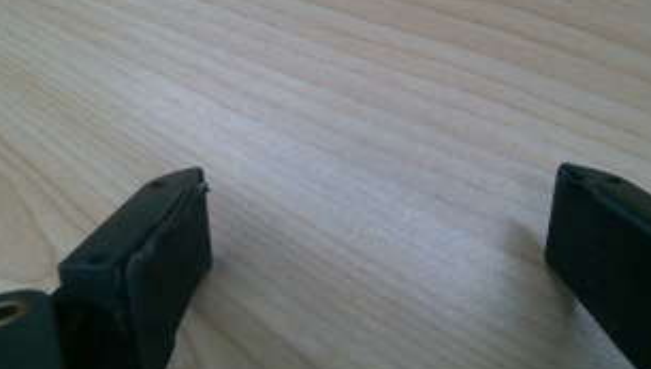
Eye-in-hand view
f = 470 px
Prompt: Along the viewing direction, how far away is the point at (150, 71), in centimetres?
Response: around 13 centimeters

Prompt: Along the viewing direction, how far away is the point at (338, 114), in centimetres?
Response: around 13 centimeters

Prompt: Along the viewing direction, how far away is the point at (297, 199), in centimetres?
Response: around 12 centimeters

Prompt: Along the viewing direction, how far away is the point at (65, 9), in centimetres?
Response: around 15 centimeters

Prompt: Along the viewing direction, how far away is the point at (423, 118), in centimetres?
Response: around 13 centimeters

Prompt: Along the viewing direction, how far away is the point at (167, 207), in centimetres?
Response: around 8 centimeters

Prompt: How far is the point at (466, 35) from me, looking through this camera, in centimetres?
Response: around 14 centimeters

